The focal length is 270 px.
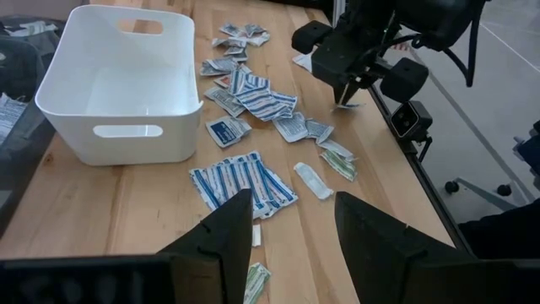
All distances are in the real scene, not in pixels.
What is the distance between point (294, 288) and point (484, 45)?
3.94 metres

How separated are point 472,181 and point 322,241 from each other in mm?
1814

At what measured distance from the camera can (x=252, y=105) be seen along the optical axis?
0.39 metres

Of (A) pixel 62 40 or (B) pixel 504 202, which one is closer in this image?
(A) pixel 62 40

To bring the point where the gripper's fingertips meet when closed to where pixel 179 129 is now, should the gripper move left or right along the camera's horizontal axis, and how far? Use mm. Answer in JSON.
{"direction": "left", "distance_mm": 100}

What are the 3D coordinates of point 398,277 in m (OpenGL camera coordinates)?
(0.030, -0.029, -0.064)

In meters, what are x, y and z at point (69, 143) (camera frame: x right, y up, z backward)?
(-0.192, 0.011, -0.256)

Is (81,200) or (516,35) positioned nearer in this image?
(81,200)

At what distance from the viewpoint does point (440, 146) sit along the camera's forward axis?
182.3 cm

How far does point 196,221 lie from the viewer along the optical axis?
274 millimetres

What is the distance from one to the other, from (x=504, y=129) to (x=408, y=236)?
2.68 m

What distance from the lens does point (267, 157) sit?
1.132 feet

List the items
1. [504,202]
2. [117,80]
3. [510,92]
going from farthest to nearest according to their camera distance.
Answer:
[510,92]
[504,202]
[117,80]

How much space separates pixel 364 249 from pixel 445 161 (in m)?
1.98

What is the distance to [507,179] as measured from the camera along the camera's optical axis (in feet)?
5.74

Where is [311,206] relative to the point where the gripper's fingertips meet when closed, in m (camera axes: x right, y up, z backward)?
(0.035, -0.041, -0.204)

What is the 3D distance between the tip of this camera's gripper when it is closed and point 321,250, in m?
0.20

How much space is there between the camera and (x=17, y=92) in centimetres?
30.3

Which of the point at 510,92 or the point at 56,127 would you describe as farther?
the point at 510,92

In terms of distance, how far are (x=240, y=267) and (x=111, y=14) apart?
388 millimetres

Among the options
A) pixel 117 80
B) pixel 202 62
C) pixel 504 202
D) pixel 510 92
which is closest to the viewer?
pixel 117 80

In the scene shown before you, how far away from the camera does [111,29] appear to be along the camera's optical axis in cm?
35.2

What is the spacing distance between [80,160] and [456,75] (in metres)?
3.00

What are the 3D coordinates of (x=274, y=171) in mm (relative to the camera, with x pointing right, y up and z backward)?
(3, -20, -335)

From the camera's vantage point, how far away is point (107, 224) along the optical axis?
0.25 meters

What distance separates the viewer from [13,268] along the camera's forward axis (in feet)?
0.12

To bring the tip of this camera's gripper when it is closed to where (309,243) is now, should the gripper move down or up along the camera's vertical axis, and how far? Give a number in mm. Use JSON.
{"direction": "down", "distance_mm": 74}
